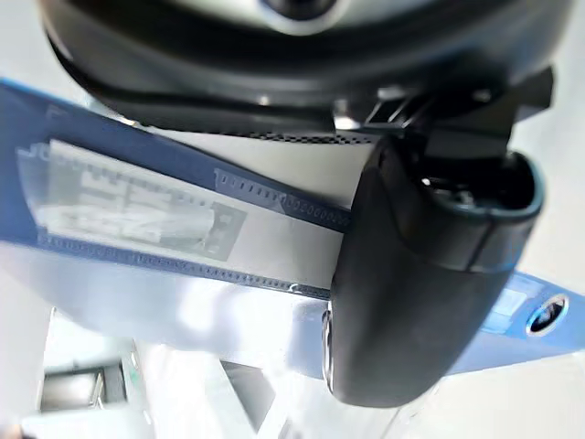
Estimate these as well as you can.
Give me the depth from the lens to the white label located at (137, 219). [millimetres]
63

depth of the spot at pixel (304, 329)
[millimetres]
94

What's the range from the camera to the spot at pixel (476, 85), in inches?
1.8

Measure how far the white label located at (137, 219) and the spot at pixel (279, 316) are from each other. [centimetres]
5.0

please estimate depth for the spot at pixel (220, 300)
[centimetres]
8.2

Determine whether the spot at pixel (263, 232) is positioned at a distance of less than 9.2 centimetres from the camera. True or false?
true

